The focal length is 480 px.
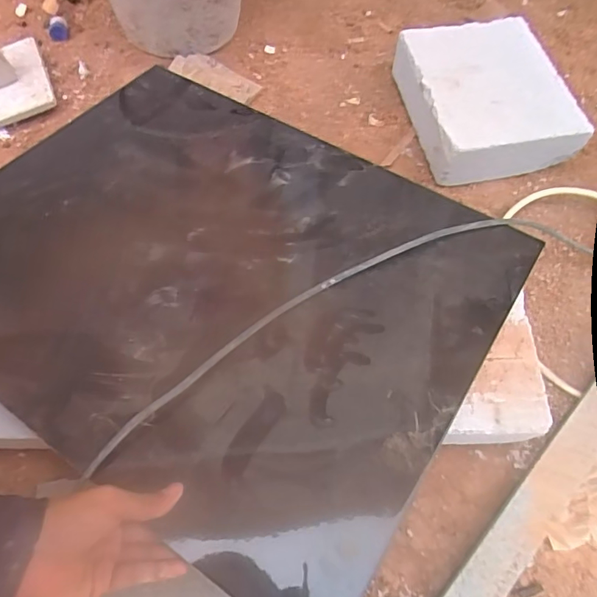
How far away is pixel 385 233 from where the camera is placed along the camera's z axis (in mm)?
554

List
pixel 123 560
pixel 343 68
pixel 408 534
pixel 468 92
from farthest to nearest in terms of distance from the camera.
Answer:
pixel 343 68
pixel 468 92
pixel 408 534
pixel 123 560

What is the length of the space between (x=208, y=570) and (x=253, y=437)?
106 millimetres

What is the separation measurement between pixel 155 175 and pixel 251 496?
40.9cm

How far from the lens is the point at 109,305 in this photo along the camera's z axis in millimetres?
488

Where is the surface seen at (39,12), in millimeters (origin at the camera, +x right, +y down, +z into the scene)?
(-468, -517, 865)

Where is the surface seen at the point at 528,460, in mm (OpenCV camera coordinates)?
(250, 177, 521)

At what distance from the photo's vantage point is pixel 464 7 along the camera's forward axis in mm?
901

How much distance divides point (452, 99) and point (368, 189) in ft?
0.683

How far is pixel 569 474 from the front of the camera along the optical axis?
1.701ft

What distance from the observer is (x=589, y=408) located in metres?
0.550

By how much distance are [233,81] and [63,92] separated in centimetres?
27.3

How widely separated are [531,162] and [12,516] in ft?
2.351

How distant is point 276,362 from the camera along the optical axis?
1.497 ft

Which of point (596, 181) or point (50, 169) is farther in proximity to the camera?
point (596, 181)

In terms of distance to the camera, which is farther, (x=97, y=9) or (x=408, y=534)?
(x=97, y=9)

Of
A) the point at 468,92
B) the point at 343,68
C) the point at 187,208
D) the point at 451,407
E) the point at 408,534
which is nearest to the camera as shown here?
the point at 451,407

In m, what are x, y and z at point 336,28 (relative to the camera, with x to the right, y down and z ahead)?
(0.069, -0.488, 0.871)

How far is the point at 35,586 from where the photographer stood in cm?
31.1

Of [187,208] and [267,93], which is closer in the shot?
[187,208]

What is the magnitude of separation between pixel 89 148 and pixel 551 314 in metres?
0.636

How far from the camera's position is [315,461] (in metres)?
0.402

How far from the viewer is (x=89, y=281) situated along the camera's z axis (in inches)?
19.94
